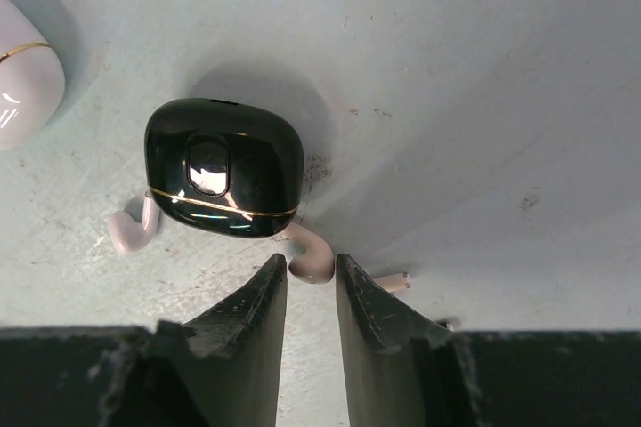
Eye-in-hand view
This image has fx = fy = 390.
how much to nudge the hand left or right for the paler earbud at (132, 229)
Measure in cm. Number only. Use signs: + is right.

-7

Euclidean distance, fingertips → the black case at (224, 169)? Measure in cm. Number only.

5

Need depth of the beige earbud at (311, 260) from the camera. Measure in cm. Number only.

15

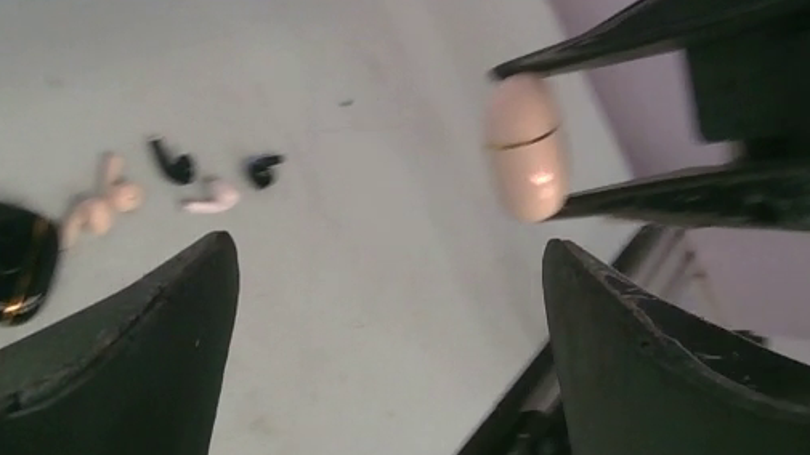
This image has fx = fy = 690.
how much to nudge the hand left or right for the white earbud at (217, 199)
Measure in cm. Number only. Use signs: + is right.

-10

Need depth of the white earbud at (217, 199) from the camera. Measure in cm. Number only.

39

